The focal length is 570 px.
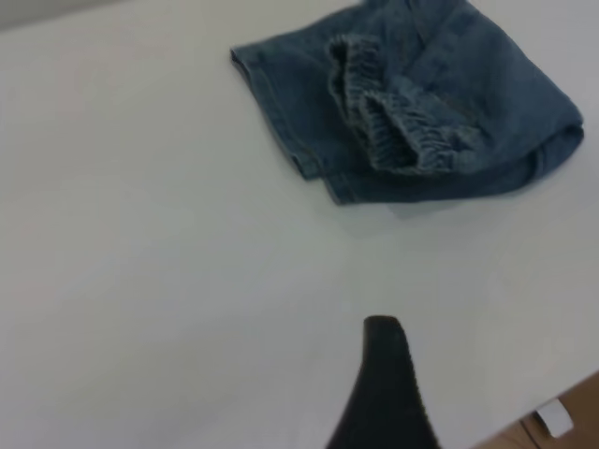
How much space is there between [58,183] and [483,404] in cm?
40.9

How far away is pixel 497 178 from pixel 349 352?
0.220 m

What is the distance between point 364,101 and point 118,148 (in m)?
0.241

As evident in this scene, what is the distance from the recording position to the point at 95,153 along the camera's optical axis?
547mm

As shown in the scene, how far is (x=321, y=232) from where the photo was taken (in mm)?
514

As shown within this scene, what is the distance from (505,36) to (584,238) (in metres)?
0.215

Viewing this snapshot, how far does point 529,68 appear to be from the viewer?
564mm

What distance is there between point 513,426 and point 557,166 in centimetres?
25.1

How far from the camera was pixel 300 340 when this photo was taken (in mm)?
456

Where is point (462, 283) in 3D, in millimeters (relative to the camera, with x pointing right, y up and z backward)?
(135, -45, -494)

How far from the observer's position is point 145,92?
0.597 m

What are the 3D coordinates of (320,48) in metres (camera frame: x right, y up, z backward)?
(0.016, 0.201, -0.631)

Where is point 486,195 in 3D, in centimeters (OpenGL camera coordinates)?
(17.0, 3.4, -54.2)

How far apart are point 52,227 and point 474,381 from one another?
37.3 centimetres

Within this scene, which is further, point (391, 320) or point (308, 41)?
point (308, 41)

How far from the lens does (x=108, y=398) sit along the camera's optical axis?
42.1 cm

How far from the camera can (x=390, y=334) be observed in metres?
0.115

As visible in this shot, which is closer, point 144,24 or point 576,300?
point 576,300

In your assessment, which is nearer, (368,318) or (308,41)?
(368,318)

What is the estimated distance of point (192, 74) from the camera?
61.6cm

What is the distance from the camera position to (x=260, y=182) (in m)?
0.541
